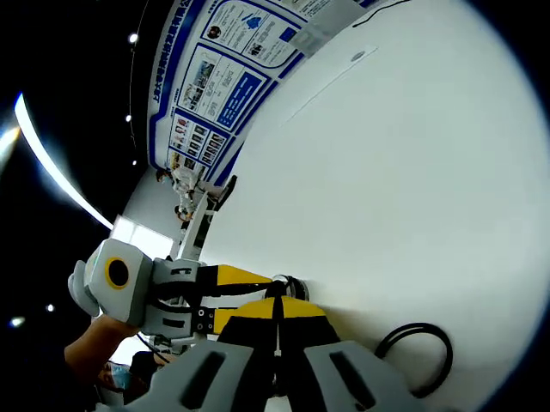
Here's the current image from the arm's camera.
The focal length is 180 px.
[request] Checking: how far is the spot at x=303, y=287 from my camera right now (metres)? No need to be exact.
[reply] It's about 0.14 m away.
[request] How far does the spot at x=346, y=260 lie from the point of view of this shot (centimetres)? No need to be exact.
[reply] It's 12 cm away.
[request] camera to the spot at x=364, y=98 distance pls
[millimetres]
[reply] 172 mm from the camera.
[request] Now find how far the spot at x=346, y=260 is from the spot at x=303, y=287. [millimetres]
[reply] About 42 mm apart.
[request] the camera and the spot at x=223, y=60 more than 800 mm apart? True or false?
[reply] true
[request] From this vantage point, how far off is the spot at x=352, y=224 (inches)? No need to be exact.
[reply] Roughly 5 in.
